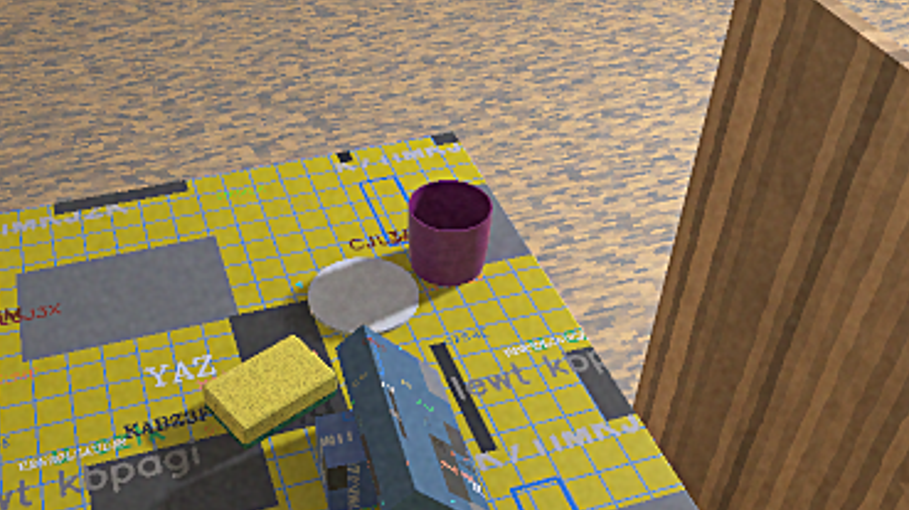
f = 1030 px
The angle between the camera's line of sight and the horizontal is 41°.
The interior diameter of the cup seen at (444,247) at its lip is 7 cm.
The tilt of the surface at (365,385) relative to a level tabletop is 42°.
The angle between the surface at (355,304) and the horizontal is 0°.
